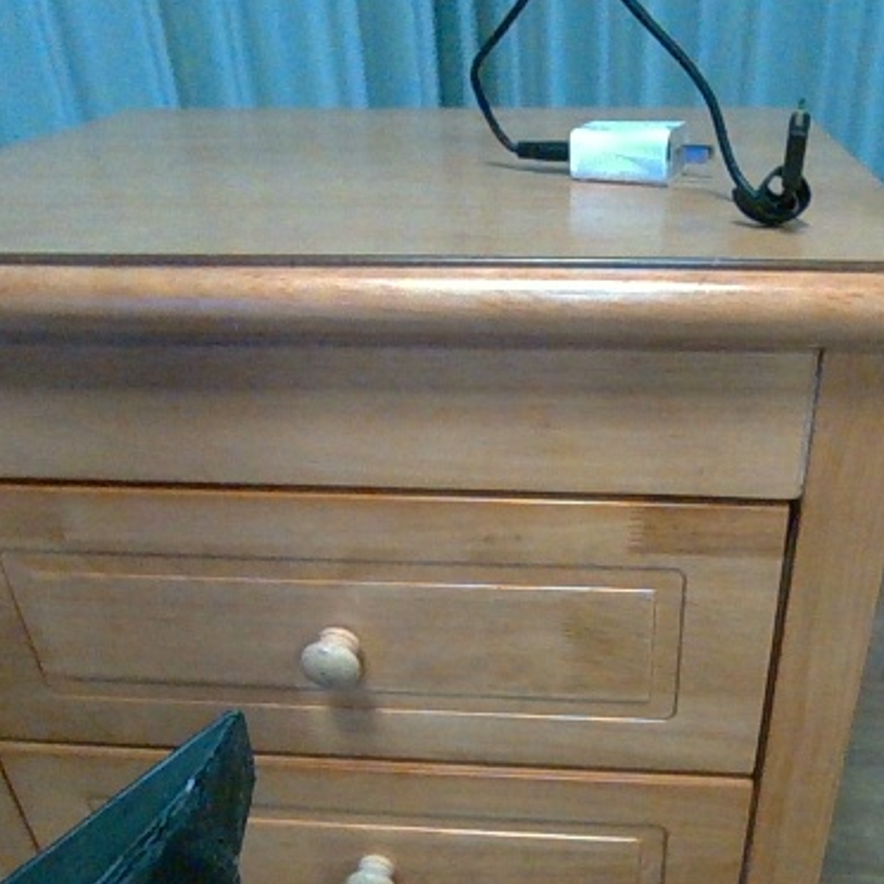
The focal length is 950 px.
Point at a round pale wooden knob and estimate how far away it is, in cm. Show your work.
Pixel: (333, 661)
Edges: (331, 628), (331, 687)
Span in the image = 687 − 628 = 59 px
Actual span ≈ 2.5 cm
Distance from the camera = focal length × actual span ÷ span in the image = 950 × 2.5 ÷ 59 = 40.3 cm
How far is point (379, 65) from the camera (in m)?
1.123
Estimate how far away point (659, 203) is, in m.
0.382
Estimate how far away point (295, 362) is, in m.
0.340
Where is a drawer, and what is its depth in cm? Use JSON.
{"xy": [516, 863], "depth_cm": 47.7}
